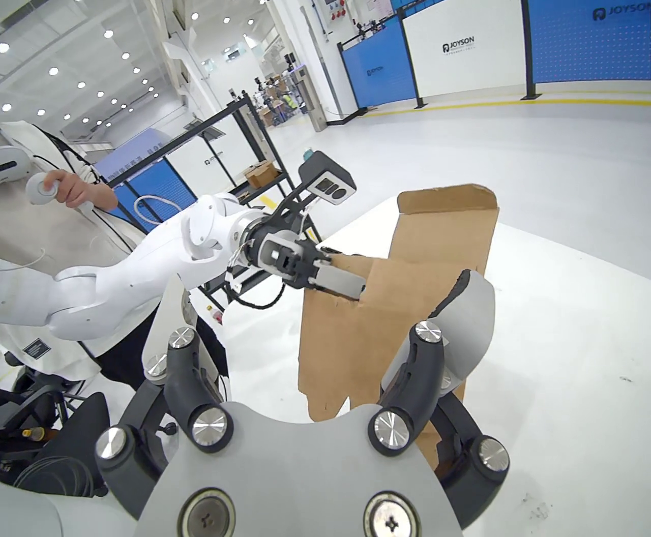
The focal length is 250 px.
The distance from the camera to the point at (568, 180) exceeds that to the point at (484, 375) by 993 millimetres.
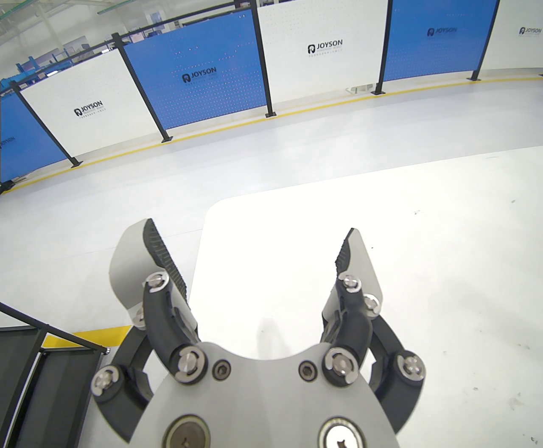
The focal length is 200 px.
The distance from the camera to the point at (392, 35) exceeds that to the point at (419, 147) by 400 millimetres.
